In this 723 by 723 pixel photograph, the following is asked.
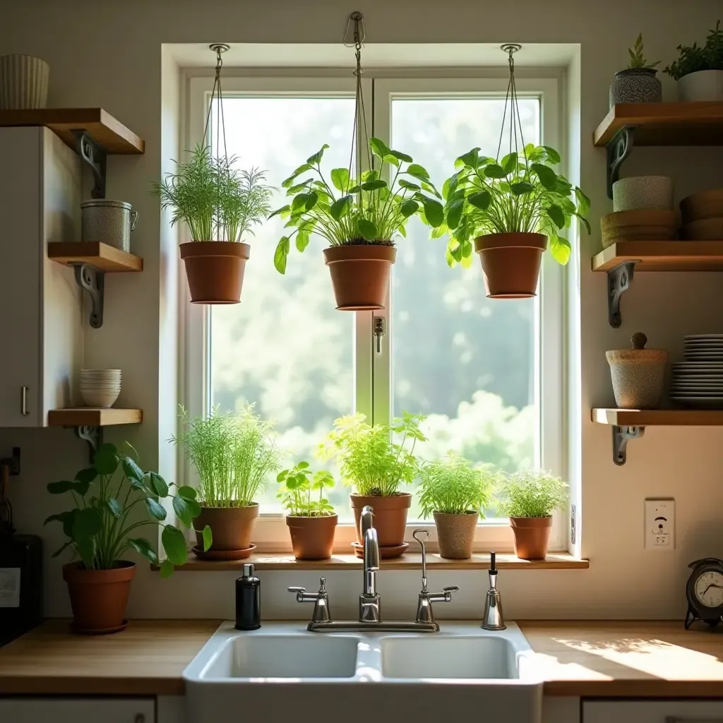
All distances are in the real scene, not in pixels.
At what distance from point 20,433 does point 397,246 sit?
49.0 inches

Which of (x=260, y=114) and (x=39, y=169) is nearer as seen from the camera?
(x=39, y=169)

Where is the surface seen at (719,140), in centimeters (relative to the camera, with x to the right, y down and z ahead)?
(100, -62, 233)

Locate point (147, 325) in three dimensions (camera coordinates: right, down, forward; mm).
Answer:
(-615, -105, 2402)

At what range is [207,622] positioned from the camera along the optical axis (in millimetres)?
2336

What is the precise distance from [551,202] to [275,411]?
1031 millimetres

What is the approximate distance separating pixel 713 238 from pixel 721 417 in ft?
1.52

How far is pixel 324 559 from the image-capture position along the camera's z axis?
240 cm

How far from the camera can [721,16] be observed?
238 centimetres

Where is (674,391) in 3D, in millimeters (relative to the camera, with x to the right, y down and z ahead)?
(841, 81, 2240)

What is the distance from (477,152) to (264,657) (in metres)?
1.45

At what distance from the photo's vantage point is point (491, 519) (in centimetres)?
256

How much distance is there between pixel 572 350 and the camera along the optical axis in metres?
2.51

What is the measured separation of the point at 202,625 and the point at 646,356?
139 centimetres

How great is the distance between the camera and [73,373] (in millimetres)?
2322

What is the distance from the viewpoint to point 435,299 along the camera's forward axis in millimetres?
2596

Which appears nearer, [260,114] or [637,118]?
[637,118]

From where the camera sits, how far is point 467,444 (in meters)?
2.57

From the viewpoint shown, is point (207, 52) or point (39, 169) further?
point (207, 52)

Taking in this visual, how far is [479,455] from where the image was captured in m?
2.57

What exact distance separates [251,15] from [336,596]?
168 centimetres
